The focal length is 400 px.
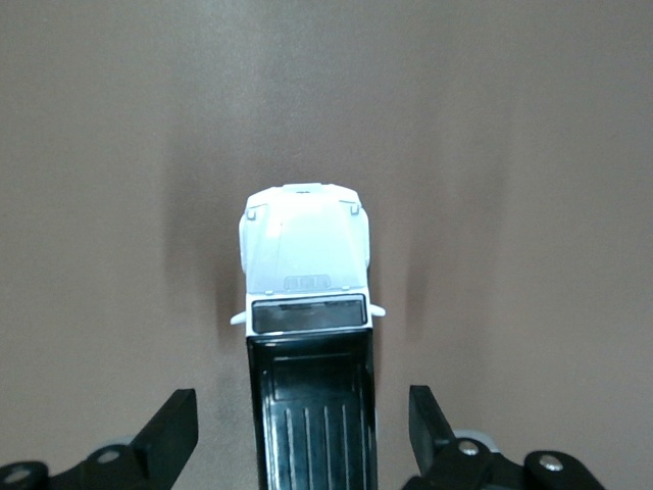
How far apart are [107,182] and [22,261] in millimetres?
51

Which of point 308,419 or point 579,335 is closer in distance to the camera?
point 308,419

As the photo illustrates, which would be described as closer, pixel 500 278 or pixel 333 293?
pixel 333 293

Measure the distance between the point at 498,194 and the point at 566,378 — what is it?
9.9cm

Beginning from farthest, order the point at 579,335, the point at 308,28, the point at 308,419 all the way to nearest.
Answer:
the point at 579,335
the point at 308,28
the point at 308,419

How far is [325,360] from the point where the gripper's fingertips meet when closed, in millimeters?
40

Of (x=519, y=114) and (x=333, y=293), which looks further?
(x=519, y=114)

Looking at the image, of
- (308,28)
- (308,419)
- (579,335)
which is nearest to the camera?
(308,419)

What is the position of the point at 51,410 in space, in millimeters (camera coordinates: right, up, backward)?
(-127, -74, -179)

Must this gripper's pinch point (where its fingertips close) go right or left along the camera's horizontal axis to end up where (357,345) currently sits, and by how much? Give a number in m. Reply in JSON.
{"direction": "right", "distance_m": 0.020}

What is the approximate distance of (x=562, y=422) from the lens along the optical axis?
0.650 feet

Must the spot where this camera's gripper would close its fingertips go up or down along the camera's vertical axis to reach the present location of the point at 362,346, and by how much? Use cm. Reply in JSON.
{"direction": "up", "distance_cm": 2.9}

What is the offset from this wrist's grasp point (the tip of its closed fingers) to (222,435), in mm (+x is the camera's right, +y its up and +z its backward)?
(-40, -26, -22)

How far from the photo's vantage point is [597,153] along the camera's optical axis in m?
0.183

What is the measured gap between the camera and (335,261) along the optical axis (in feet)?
0.490

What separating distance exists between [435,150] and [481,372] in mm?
109

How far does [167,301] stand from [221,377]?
43 millimetres

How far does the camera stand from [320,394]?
0.443 ft

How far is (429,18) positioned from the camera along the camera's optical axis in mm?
172

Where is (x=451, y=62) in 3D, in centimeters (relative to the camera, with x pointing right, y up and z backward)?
(5.4, 8.3, -17.4)

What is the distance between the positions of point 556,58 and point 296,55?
117 mm

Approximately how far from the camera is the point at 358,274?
0.150 meters

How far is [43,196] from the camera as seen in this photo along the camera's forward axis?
16.9cm

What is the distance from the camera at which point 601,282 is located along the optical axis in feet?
0.626

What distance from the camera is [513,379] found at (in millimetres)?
194

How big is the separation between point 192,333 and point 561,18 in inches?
8.60

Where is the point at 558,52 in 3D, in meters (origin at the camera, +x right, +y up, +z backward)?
(0.103, 0.089, -0.177)
